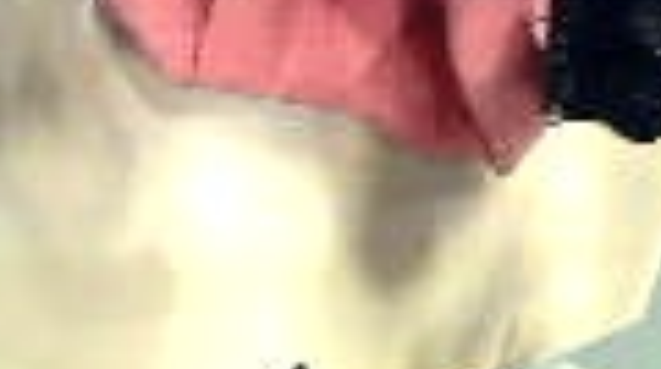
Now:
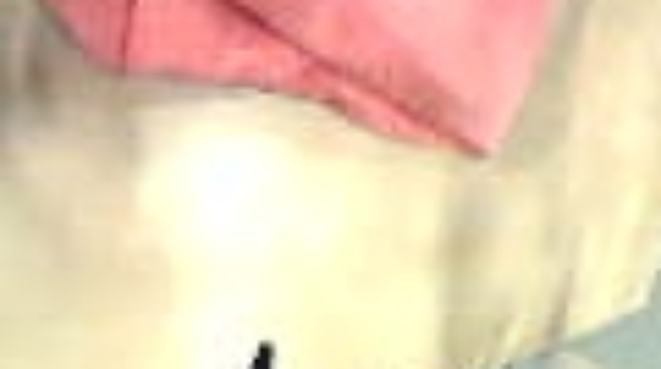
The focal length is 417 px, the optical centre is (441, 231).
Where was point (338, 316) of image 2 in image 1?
[350, 326]
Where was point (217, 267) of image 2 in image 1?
[232, 276]
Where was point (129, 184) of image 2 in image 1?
[145, 192]
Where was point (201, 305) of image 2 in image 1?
[214, 315]
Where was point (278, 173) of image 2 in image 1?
[295, 183]
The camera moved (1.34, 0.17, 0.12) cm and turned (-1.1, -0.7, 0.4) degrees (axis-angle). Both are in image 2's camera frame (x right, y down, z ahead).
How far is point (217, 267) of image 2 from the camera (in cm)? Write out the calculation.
Match in image 1: (232, 276)
Lens distortion: too large to triangulate
Depth by eye ≈ 22.4 cm
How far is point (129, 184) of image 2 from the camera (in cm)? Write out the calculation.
Match in image 1: (145, 192)
Lens distortion: too large to triangulate
Depth by eye ≈ 17.7 cm
